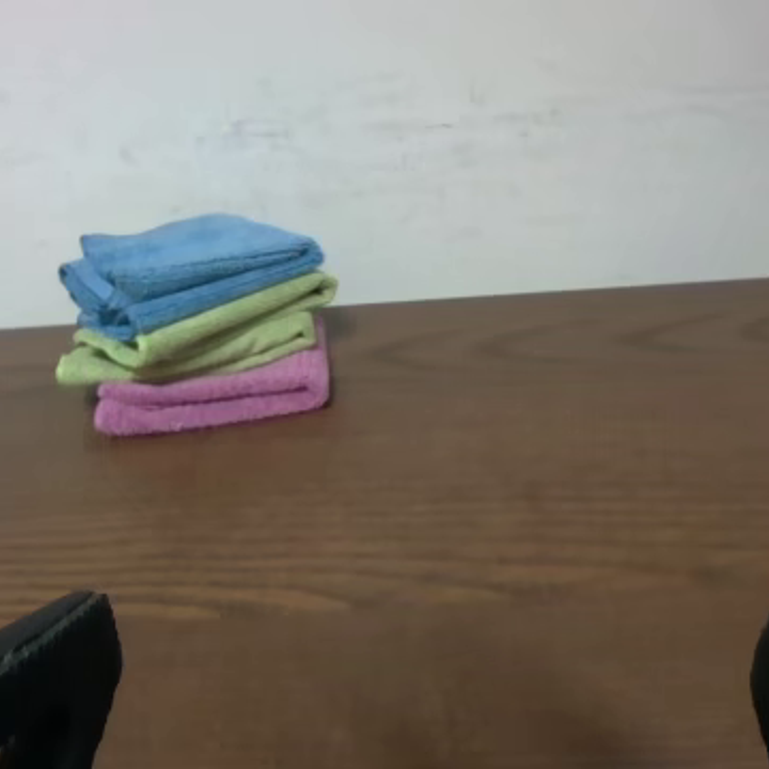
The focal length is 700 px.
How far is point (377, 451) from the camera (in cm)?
43.1
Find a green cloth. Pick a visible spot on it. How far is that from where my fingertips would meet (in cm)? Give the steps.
Where the fingertips would meet: pixel (424, 631), depth ≈ 9.5 cm
Green cloth: pixel (257, 330), depth ≈ 48.3 cm
Ahead = object depth − fingertip depth = 48.3 − 9.5 = 38.8 cm
Right of the fingertips ≈ -12.0 cm
Down from the fingertips ≈ -7.3 cm
Distance = √(ahead² + right² + down²) = √(38.8² + (-12.0)² + (-7.3)²) = 41.3 cm
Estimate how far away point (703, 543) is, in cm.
34.4
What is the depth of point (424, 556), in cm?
34.9
